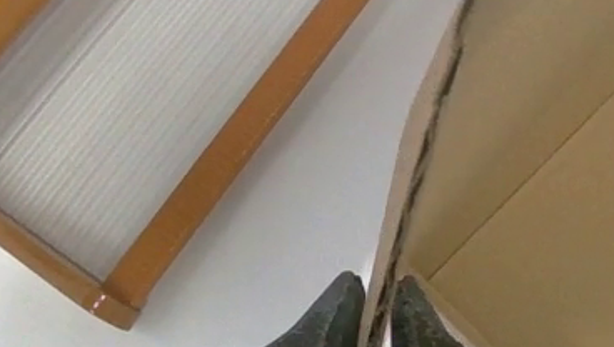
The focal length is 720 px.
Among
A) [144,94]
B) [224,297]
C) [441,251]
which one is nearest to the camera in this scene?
[441,251]

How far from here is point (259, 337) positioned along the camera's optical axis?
1.163 ft

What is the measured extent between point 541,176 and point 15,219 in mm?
277

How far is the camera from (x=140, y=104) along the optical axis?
41.3 centimetres

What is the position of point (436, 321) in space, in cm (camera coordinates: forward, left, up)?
(11.4, -2.1, -2.4)

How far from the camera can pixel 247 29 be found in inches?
16.40

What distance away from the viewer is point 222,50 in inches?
16.32

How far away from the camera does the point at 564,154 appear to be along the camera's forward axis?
35.1 cm

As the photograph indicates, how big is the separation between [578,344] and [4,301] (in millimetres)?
291

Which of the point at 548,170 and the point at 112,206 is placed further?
the point at 112,206

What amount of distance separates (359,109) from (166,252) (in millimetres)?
123

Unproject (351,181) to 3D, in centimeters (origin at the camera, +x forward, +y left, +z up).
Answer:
(37.3, -2.4, -0.4)

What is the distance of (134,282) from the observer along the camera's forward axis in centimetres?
35.7

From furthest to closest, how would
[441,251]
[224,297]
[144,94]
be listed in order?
[144,94] → [224,297] → [441,251]

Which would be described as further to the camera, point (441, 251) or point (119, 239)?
point (119, 239)

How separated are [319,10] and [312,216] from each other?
110mm

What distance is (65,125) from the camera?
419 millimetres

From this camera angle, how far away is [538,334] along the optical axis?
0.323m

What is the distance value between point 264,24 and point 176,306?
0.162m

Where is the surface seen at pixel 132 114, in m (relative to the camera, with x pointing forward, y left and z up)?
(0.413, 0.093, 0.032)

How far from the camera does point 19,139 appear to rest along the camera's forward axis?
422 mm

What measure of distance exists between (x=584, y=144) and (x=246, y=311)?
0.189m
